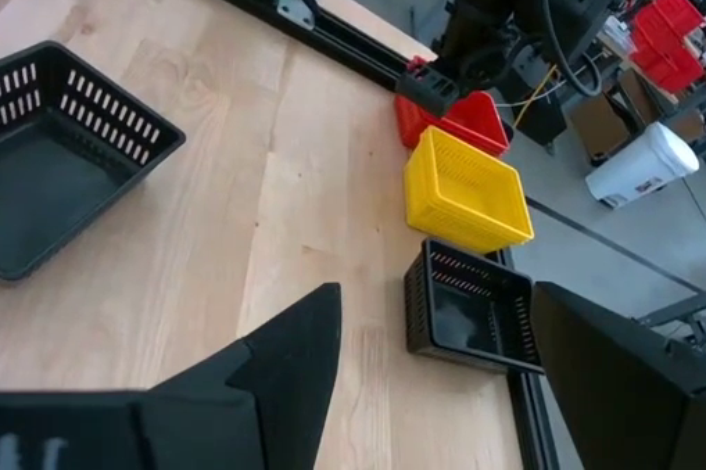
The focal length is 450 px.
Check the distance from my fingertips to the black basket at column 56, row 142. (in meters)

0.350 m, roughly.

